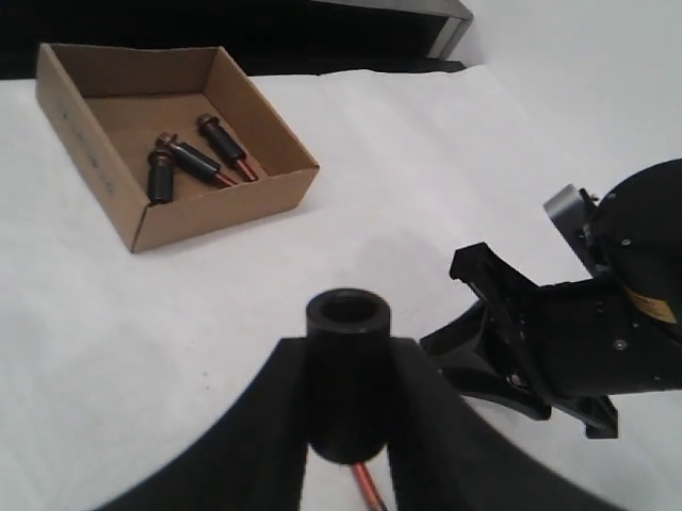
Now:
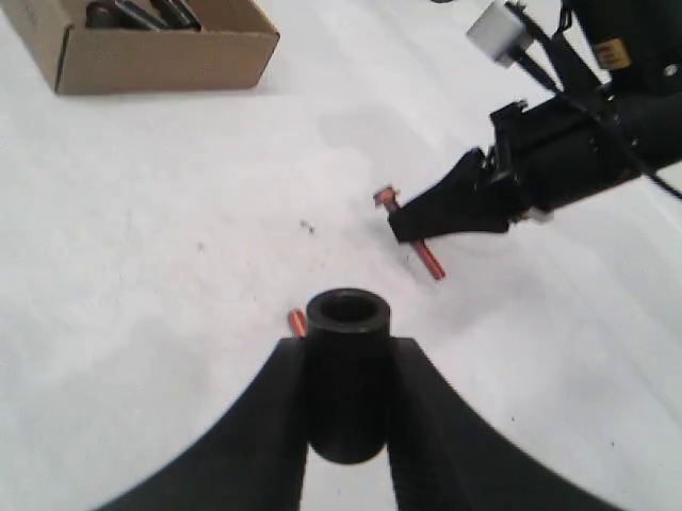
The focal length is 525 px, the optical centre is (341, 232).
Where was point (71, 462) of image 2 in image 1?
out of view
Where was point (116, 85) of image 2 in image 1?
[181, 234]
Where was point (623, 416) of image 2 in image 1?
out of view
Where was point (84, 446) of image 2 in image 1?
out of view
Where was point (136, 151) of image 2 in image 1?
[202, 298]
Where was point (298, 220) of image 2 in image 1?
hidden
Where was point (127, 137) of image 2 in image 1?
[193, 285]
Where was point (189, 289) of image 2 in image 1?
hidden
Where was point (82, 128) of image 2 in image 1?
[156, 282]
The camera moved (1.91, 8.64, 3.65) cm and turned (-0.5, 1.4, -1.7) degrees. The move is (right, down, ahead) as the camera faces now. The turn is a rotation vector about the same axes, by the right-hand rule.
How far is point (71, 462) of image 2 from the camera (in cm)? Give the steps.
In image 1: out of view, so can't triangulate
Depth by eye ~ 20.0 cm
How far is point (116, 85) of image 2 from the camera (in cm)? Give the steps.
In image 1: (181, 234)
Lens distortion: small
Without the rotation = (181, 234) rotated by (0.5, -1.4, 1.7) degrees = (167, 224)
Parallax in y = 224 - 85 = 139 px
Pixels from centre = 224 - 232 = -8 px
Depth = (focal length * move down - pixels from centre * move ahead) / parallax = (525 * 8.64 - (-8) * 3.65) / 139 = (4536 - (-29.2)) / 139 = 4565.2 / 139 = 32.8 cm
